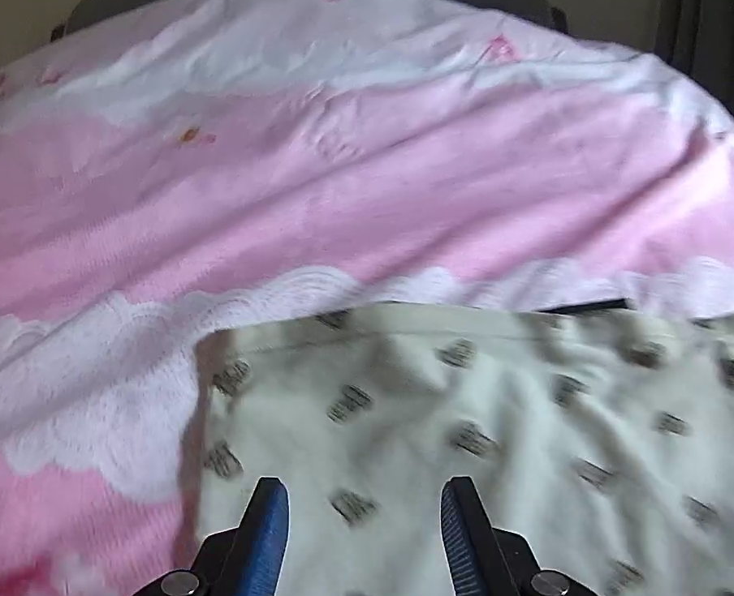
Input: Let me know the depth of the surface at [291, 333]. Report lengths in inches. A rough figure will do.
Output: 10 inches
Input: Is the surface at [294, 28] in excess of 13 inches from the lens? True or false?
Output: true
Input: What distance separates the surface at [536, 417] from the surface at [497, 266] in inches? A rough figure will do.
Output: 4 inches
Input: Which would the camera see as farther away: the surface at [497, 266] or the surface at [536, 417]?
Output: the surface at [497, 266]
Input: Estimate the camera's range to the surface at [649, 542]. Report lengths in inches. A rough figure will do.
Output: 8 inches
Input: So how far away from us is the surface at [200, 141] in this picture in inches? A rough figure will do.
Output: 17 inches
